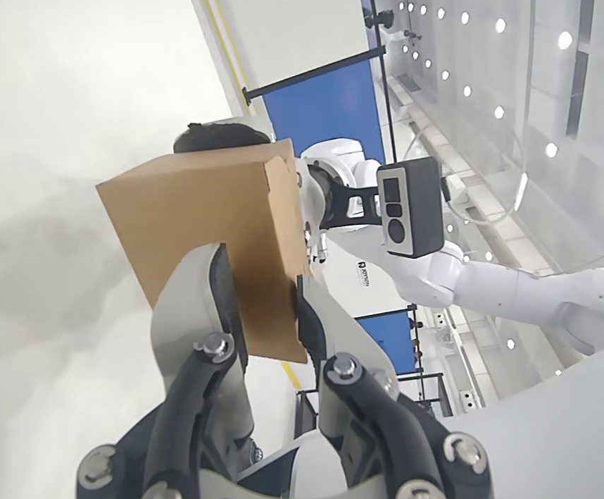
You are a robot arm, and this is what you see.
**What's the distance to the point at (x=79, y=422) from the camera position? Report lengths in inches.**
Roughly 7.4in.

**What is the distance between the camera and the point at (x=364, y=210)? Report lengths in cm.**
Roughly 31.3cm.

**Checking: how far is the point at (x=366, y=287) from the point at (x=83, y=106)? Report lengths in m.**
Roughly 4.021m.

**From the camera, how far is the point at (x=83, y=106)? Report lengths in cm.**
Roughly 25.4cm.

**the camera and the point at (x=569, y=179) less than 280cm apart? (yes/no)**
No.

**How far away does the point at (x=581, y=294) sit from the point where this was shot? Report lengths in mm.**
Roughly 488mm.

